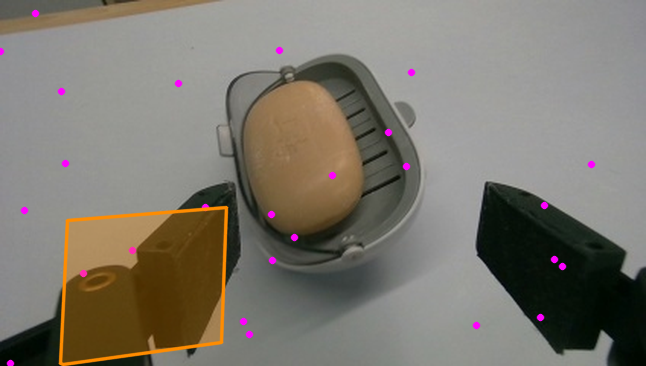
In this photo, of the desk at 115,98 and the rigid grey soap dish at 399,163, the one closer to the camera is the rigid grey soap dish.
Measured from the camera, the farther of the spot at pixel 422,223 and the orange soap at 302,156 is the spot at pixel 422,223.
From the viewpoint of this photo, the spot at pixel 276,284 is 17.3 centimeters away.
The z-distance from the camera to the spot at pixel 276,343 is 15.7 centimeters.
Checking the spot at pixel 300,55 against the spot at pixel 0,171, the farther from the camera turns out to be the spot at pixel 300,55.
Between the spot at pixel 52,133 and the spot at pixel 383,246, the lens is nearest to the spot at pixel 383,246.
